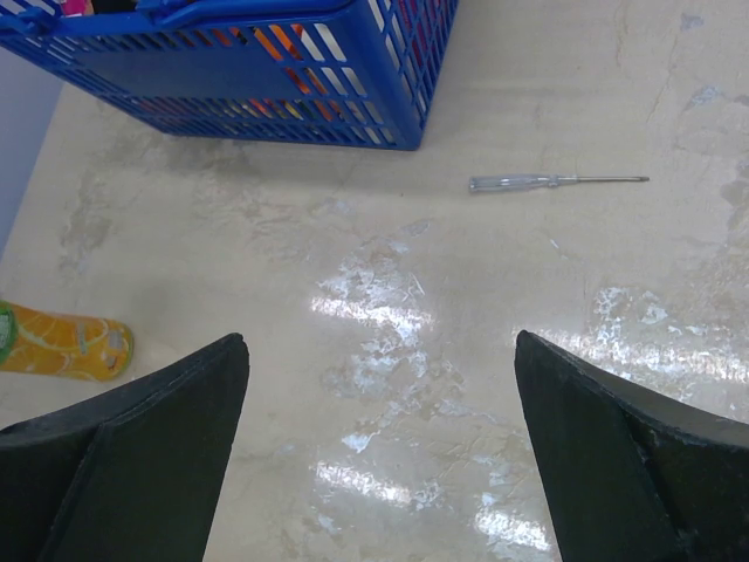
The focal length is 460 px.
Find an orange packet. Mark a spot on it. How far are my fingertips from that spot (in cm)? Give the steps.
Where the fingertips would meet: at (379, 343), depth ≈ 14.9 cm
Orange packet: at (63, 341), depth ≈ 41.6 cm
Ahead = object depth − fingertip depth = 41.6 − 14.9 = 26.7 cm
Right of the fingertips ≈ -29.1 cm
Down from the fingertips ≈ 3.1 cm
Distance = √(ahead² + right² + down²) = √(26.7² + (-29.1)² + 3.1²) = 39.6 cm
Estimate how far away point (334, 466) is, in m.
0.381
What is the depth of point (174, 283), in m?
0.487
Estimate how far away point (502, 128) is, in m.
0.402
